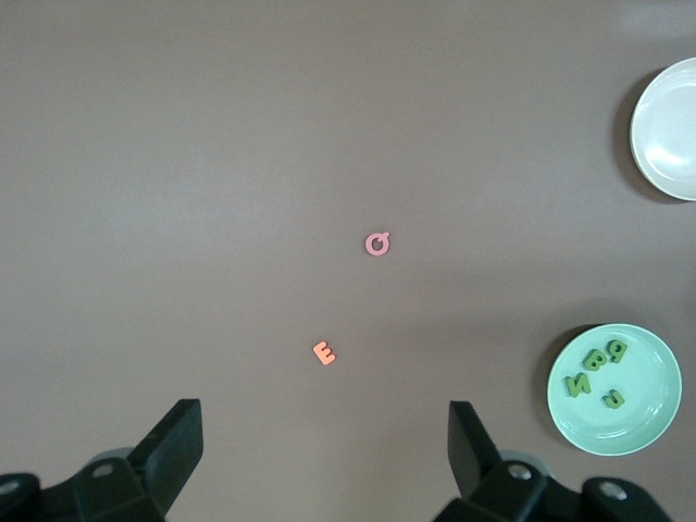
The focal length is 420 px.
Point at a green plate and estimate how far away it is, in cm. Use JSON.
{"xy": [644, 423], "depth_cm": 63.3}
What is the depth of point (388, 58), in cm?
60.0
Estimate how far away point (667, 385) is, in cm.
62.2
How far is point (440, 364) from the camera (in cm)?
63.1
